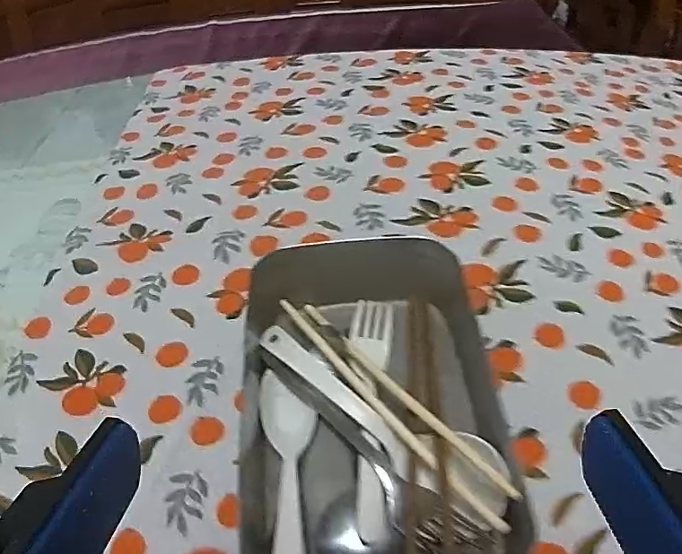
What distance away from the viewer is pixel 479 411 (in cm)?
28.9

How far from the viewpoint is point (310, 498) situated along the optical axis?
27.1 centimetres

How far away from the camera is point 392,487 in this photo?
0.253m

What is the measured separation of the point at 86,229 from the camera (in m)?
0.450

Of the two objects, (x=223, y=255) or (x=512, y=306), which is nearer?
(x=512, y=306)

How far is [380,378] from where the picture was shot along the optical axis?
0.295 metres

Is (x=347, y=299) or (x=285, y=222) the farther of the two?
(x=285, y=222)

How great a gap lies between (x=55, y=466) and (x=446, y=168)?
0.394 metres

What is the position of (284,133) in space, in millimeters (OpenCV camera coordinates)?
(-58, -146, 546)

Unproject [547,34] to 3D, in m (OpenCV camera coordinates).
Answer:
(0.445, -0.526, 1.054)

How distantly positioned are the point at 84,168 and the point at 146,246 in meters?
0.180

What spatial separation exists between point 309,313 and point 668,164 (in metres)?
0.399

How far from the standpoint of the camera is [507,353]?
333mm

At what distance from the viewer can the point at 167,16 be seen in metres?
1.225

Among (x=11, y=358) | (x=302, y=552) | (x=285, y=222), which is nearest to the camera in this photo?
(x=302, y=552)

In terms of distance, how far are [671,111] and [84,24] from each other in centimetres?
134.3

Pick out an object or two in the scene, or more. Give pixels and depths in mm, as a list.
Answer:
- white fork (373, 325): 353 mm
- metal tray (476, 364): 289 mm
- white plastic spoon (286, 463): 272 mm
- steel spoon (358, 539): 248 mm

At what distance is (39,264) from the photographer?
0.425 metres
